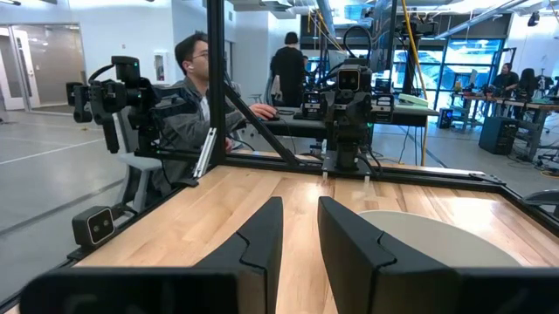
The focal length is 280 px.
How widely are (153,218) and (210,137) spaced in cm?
31.4

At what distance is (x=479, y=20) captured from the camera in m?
4.640

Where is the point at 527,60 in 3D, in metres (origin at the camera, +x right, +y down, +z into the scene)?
(4.052, -1.596, 4.534)

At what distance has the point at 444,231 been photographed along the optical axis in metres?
0.337

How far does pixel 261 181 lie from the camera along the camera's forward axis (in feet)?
2.289

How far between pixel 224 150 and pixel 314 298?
0.545m

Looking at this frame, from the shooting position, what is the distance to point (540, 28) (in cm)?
442.4

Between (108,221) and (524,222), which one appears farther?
(524,222)

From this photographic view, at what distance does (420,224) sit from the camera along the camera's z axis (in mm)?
352

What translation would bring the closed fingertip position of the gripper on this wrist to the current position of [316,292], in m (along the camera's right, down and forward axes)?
(0.037, 0.143, 0.232)

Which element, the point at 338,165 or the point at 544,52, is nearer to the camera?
the point at 338,165

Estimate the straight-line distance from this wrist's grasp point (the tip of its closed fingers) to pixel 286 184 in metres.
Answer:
0.575

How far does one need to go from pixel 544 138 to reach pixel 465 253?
15.904ft

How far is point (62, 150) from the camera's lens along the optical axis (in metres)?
3.567

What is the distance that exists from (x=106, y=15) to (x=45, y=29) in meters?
0.966

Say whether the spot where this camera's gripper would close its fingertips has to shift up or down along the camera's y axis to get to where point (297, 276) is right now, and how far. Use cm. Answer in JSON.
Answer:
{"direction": "down", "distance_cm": 13.5}

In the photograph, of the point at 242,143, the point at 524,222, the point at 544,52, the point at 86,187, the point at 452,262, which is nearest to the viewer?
the point at 452,262

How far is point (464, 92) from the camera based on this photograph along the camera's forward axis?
4839mm

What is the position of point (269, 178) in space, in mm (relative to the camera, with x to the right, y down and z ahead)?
(-21, 49, 720)

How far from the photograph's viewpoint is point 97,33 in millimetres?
4849

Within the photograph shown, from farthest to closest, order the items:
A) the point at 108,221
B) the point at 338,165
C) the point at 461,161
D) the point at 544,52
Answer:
the point at 544,52 > the point at 461,161 > the point at 338,165 > the point at 108,221

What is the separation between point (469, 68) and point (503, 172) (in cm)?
271.6

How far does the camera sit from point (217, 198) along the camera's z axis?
592 mm

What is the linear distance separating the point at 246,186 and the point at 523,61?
5.930 m

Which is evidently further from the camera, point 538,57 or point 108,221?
point 538,57

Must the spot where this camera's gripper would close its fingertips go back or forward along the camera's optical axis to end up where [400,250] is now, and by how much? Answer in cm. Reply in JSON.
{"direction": "back", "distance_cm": 4.4}

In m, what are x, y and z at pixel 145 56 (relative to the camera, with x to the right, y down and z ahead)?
(-2.391, -1.861, 5.083)
